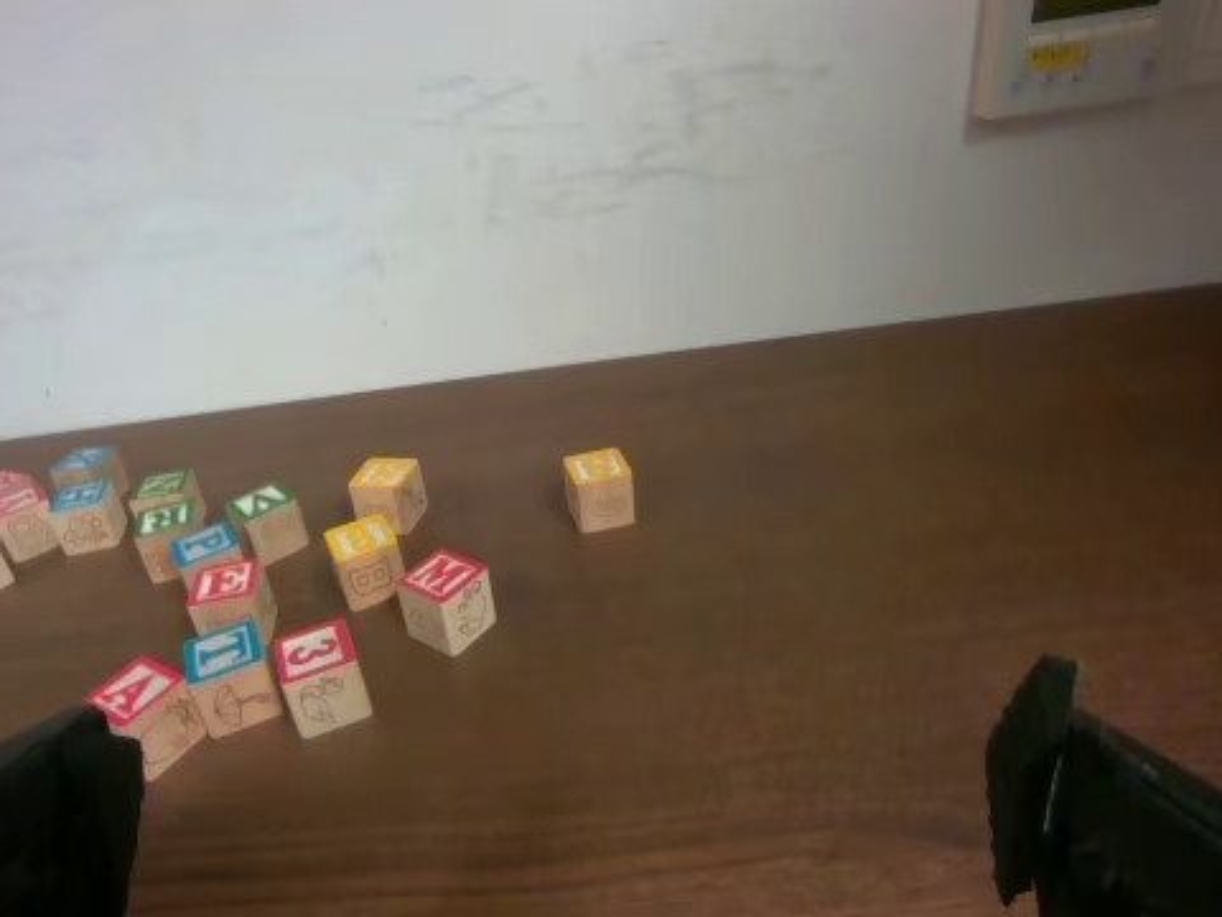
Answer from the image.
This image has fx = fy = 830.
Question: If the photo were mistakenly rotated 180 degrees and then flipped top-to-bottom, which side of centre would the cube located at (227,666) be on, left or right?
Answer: right

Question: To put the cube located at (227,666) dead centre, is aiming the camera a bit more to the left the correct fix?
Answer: yes

